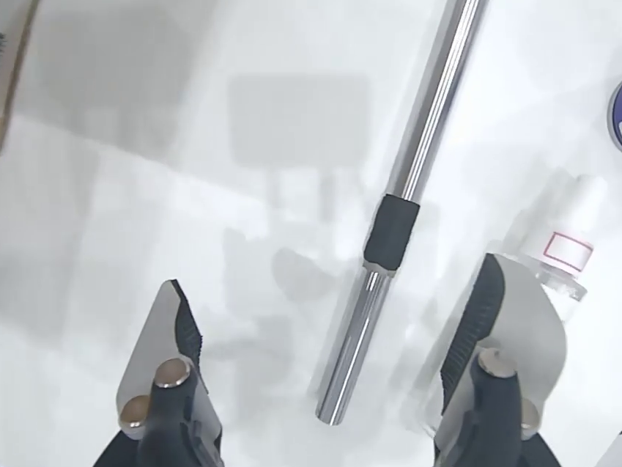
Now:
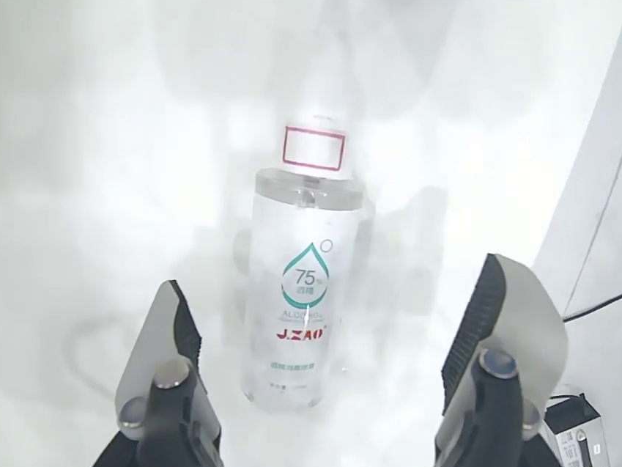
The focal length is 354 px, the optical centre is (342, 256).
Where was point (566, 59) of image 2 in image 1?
out of view
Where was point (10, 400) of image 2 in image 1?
hidden
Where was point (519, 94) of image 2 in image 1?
out of view
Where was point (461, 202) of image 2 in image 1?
[616, 318]
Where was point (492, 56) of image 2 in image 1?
out of view
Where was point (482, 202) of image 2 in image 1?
out of view
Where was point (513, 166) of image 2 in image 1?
out of view
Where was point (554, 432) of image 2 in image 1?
out of view
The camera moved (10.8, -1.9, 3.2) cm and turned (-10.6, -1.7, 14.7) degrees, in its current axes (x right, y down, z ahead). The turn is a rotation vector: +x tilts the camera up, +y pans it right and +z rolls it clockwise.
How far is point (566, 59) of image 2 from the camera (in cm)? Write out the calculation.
Match in image 1: out of view, so can't triangulate
Estimated depth ≈ 13.7 cm
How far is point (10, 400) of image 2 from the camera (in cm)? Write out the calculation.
Match in image 1: hidden, so can't triangulate
Estimated depth ≈ 19.1 cm
